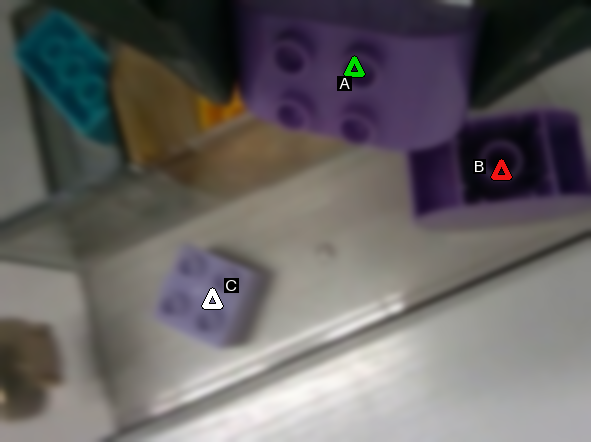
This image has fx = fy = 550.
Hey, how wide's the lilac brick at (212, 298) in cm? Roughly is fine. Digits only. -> 4
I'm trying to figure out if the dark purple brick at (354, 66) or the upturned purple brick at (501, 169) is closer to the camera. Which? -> dark purple brick
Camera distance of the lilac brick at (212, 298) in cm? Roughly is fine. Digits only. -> 21
